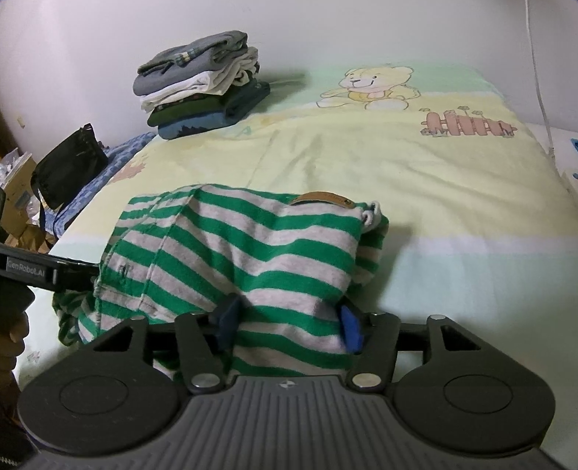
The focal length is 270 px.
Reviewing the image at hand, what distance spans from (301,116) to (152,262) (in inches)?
13.27

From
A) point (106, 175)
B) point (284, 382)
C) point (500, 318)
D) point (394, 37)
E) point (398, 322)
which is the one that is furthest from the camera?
point (106, 175)

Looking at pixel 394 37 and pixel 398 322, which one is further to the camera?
pixel 394 37

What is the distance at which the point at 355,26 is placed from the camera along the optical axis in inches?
18.18

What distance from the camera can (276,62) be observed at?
0.58 metres

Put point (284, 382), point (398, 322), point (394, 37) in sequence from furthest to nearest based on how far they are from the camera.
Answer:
1. point (394, 37)
2. point (398, 322)
3. point (284, 382)

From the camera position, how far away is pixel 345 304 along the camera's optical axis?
0.13m

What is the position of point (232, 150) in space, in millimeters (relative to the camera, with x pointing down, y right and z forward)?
(-122, -82, 380)

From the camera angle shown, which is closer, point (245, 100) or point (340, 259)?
point (340, 259)

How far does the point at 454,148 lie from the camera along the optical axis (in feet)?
0.78

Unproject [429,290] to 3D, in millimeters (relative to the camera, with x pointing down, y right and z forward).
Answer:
(34, 86, 150)

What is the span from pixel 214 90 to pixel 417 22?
45.0cm

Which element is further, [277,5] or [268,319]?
[277,5]

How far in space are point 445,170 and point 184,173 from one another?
1.125ft

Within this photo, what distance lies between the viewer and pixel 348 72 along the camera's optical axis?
511mm

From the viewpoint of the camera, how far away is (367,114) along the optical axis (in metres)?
0.34

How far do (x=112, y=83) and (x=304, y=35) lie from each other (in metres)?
0.70

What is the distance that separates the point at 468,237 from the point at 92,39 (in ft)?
3.72

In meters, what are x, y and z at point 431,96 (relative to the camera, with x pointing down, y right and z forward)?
(-0.210, 0.216, 0.338)

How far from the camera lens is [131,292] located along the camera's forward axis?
135 millimetres

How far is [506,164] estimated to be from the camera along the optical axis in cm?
19.8

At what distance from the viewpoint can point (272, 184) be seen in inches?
11.02

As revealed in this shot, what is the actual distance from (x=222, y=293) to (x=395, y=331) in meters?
0.10
